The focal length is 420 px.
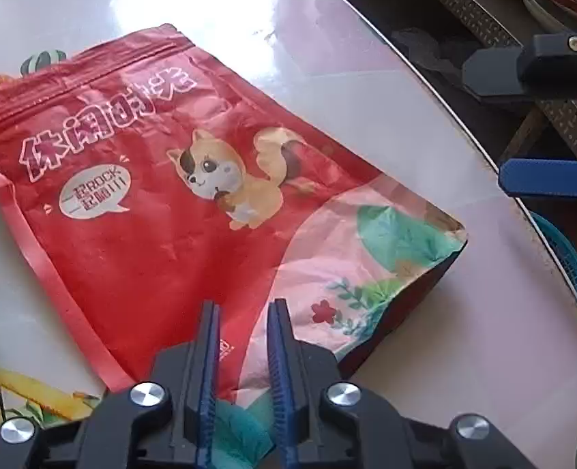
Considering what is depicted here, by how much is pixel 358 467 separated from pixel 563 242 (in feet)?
2.036

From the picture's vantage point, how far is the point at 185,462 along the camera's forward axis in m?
0.064

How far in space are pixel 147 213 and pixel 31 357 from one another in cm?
7.1

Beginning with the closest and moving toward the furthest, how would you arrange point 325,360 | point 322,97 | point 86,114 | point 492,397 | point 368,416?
point 368,416 → point 325,360 → point 492,397 → point 86,114 → point 322,97

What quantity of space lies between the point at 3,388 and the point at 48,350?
0.023 metres

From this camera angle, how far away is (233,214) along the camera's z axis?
16.0 centimetres

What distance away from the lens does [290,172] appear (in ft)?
0.570

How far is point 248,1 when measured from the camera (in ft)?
0.872

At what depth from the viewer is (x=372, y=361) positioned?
14.4 centimetres

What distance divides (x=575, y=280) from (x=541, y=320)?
48.1cm

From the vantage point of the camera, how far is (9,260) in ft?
0.463

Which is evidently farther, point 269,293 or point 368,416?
point 269,293

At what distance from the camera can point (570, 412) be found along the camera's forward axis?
14.0 centimetres

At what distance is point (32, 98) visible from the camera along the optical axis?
166mm

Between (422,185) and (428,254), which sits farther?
(422,185)

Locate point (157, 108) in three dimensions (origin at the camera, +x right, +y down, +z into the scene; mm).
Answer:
(-59, -58, 179)

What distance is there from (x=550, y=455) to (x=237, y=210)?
0.546ft

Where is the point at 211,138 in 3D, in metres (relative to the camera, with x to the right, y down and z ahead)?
(-0.033, -0.042, 0.177)

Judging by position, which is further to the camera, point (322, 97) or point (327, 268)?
point (322, 97)

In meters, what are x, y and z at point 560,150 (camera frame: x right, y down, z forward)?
(0.497, -0.142, 0.632)

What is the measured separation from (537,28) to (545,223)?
357 millimetres

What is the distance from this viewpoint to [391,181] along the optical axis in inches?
6.74

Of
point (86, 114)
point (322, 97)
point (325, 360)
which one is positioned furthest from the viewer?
point (322, 97)
